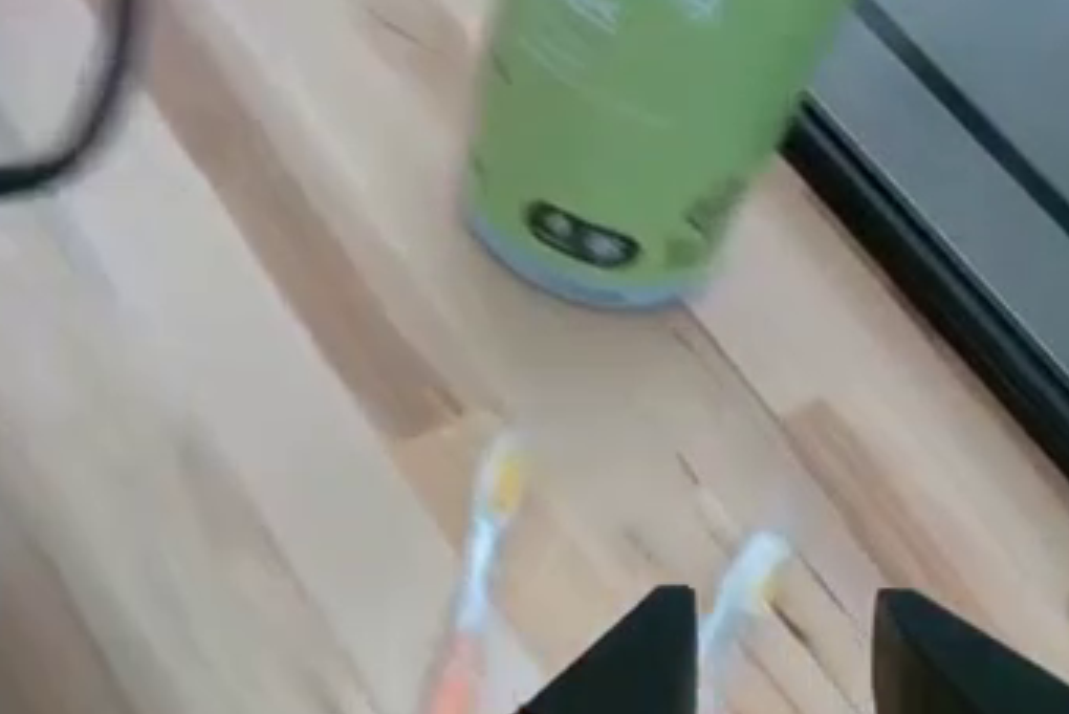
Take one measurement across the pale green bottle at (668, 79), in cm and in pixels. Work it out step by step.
Real size ≈ 9.7 cm
Edges: (488, 45), (794, 103)
Apparent size = √((794 - 488)² + (103 - 45)²) = 311 px
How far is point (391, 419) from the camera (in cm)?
33.5
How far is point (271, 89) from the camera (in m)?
0.389
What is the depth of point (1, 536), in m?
0.280
